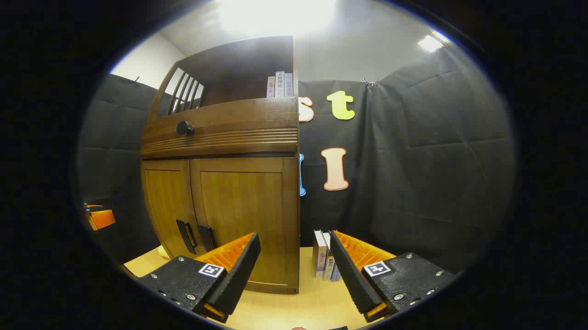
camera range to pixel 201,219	0.33 meters
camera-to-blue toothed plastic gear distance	not in this picture
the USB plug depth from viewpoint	no USB plug in this image
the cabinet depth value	0.32 meters
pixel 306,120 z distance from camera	1.00 meters
